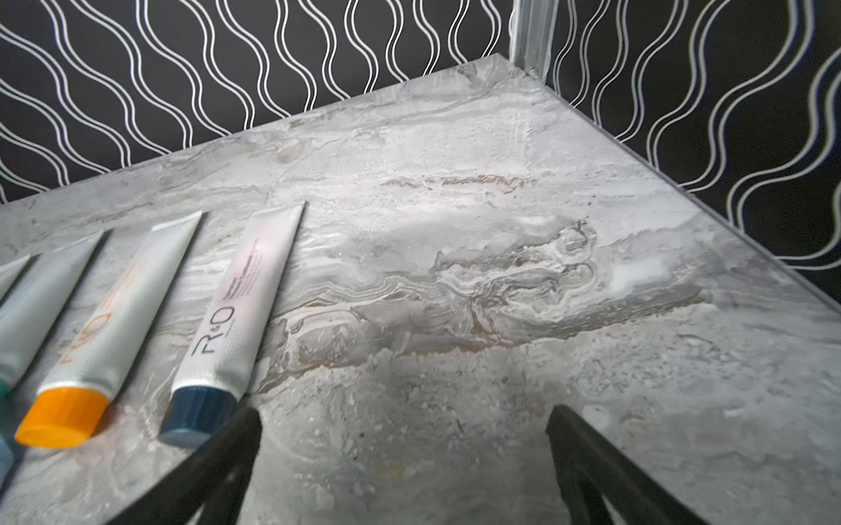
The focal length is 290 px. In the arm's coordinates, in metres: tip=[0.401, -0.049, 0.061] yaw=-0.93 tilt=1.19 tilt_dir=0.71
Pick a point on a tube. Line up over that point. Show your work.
Tube: at (77, 390)
Where the gripper would land: (428, 456)
Error right in the image: about -0.191 m
Error up in the image: about 0.029 m
Image right, in the arm's axes = (cos(yaw), sin(yaw)) = (cos(-0.93), sin(-0.93)) = (0.598, -0.802)
Image up, in the arm's axes = (-sin(yaw), cos(yaw)) = (0.802, 0.598)
Move = error right * image right + error up * image up = -0.191 * (0.598, -0.802) + 0.029 * (0.802, 0.598) = (-0.091, 0.171) m
Goal = tip + move = (0.401, -0.049) + (-0.091, 0.171) = (0.310, 0.122) m
Distance to move = sqrt((-0.091)^2 + 0.171^2) = 0.194 m
Lined up before the move (within 0.02 m)? 0.194 >= 0.02, so no
